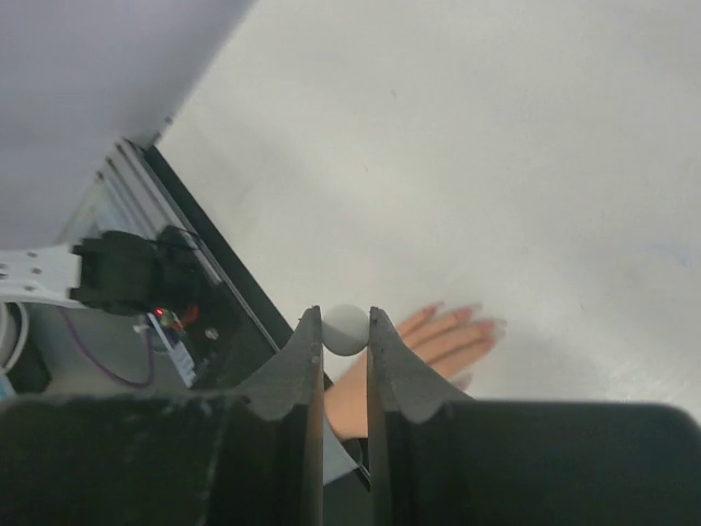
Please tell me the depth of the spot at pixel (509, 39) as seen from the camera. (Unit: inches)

16.5 inches

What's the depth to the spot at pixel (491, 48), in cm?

42.6 centimetres

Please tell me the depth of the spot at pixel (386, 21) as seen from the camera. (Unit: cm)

49.1 centimetres

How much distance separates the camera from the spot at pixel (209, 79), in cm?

62.8 centimetres

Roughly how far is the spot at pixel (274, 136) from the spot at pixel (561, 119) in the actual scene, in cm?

33.4 centimetres

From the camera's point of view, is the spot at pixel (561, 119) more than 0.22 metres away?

yes

